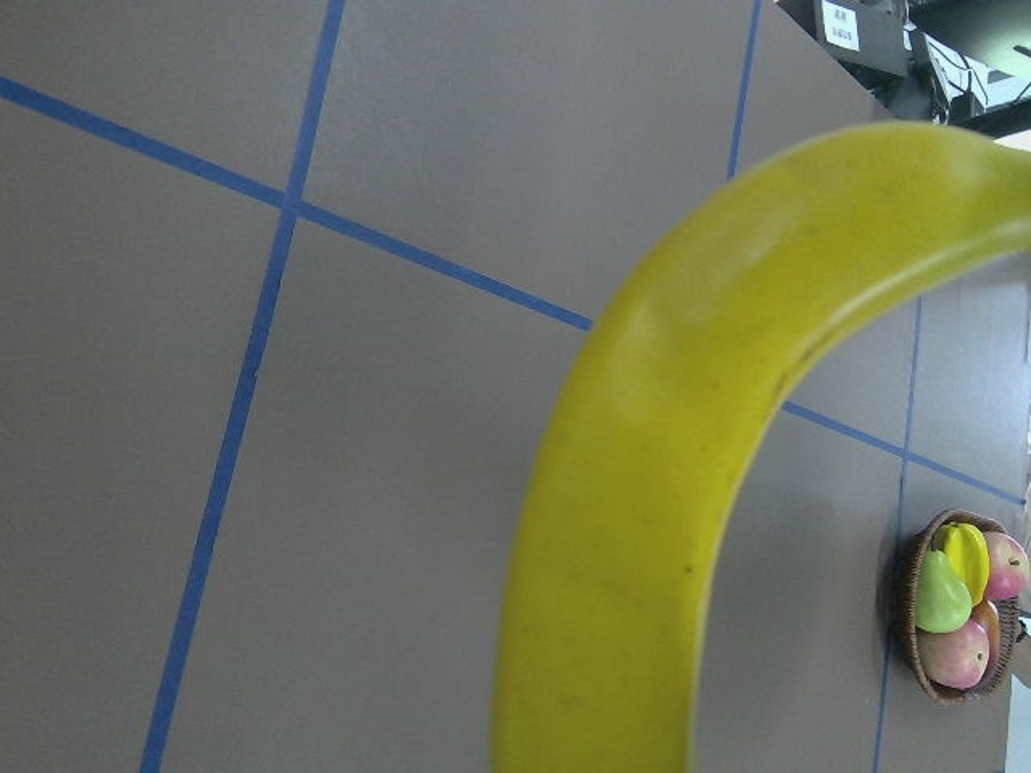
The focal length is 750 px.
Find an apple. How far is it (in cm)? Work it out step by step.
Location: (1010, 572)
Edges: (1007, 535), (1007, 598)
Apparent size = 598 − 535 = 63 px
Physical size ≈ 7.7 cm
Distance from the camera = focal length × physical size ÷ apparent size = 750 × 7.7 ÷ 63 = 91.7 cm
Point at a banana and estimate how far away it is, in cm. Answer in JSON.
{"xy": [849, 224], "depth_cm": 11.7}
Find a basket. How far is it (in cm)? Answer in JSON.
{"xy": [904, 615], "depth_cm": 85.8}
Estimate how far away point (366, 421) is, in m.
0.476
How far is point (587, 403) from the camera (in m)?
0.120
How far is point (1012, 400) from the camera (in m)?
1.133
